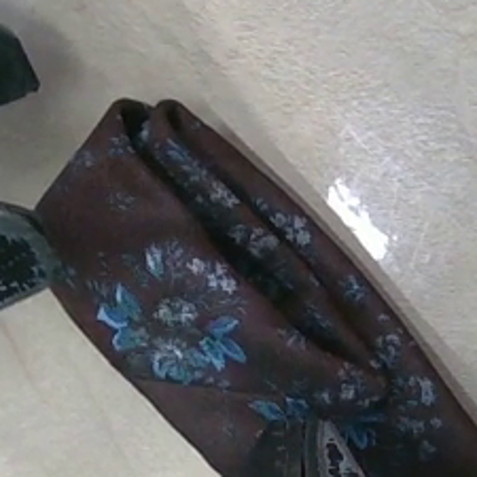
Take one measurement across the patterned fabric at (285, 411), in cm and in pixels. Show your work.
True size ≈ 4.5 cm
Edges: (222, 473), (391, 310)
Apparent size = √((391 − 222)² + (473 − 310)²) = 235 px
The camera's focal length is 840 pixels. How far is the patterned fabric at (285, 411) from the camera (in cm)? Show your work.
Distance from the camera = focal length × true size ÷ apparent size = 840 × 4.5 ÷ 235 = 16.1 cm
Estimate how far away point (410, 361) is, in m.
0.16
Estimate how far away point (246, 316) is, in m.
0.15
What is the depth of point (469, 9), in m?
0.15
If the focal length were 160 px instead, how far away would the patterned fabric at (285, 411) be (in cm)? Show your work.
Distance from the camera = focal length × true size ÷ apparent size = 160 × 4.5 ÷ 235 = 3.1 cm
